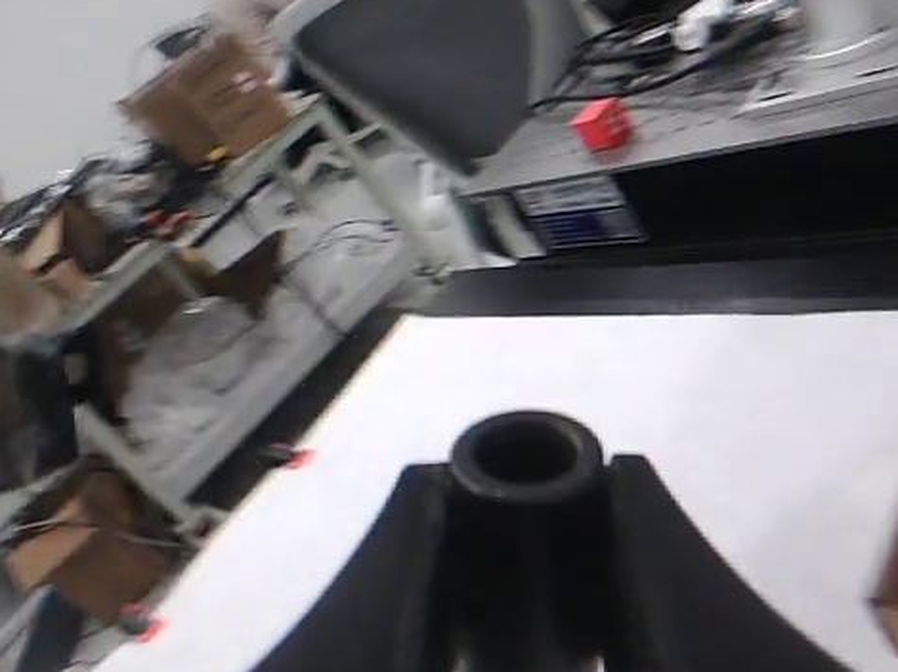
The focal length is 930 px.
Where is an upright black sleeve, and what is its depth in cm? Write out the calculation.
Pixel: (520, 562)
Opposite edges: (455, 567), (607, 562)
Size in the image = √((607 - 455)² + (567 - 562)²) = 152 px
Real size ≈ 1.7 cm
Distance from the camera = focal length · real size / size in the image = 930 · 1.7 / 152 = 10.4 cm
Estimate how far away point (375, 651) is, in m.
0.083
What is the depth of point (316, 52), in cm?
134.8
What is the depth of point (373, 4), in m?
1.260
